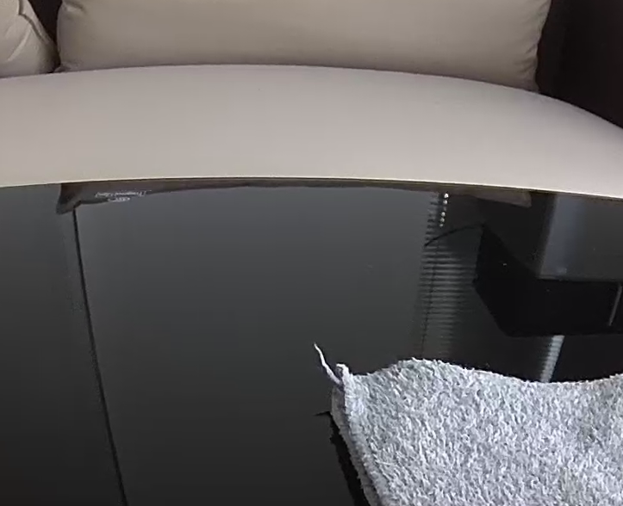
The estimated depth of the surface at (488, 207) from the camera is 41 cm.
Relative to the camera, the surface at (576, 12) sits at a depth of 119 cm.
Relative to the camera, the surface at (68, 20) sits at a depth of 120 cm.
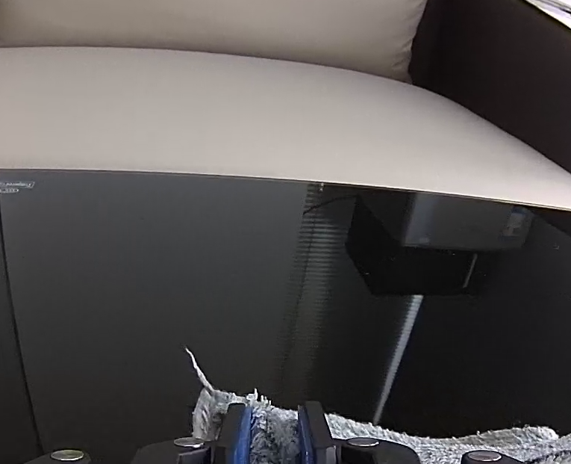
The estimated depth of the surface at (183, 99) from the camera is 80 cm.
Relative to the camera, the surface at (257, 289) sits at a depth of 29 cm.
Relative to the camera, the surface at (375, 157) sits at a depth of 72 cm.
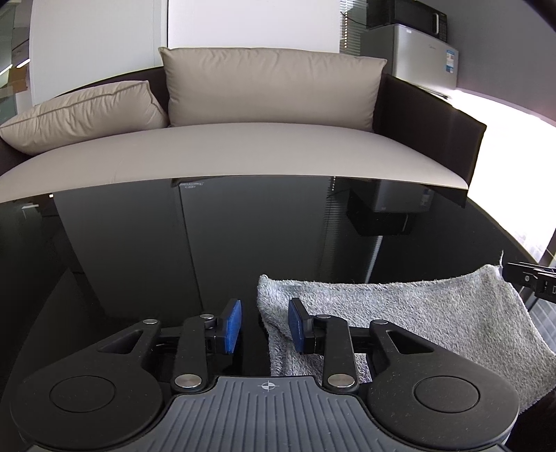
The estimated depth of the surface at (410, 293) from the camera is 17 cm.
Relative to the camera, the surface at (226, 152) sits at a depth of 68 cm.
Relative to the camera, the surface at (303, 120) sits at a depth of 107 cm.
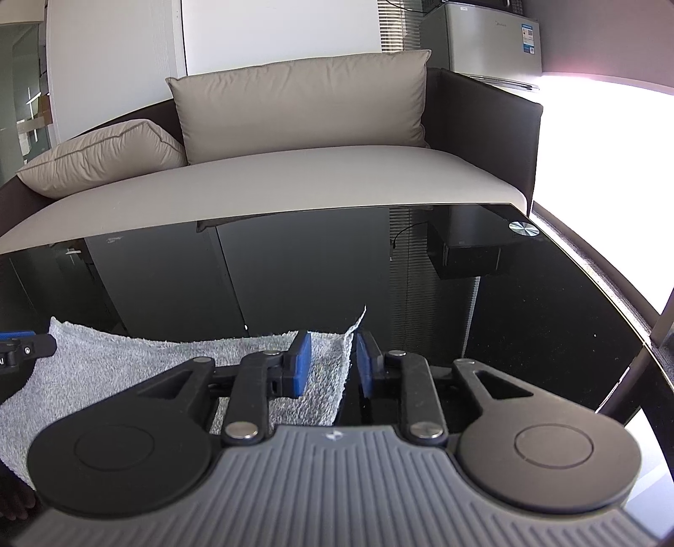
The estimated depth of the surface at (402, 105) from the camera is 100 cm.
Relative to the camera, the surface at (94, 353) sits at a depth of 20 cm.
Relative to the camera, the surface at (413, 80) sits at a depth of 95 cm.
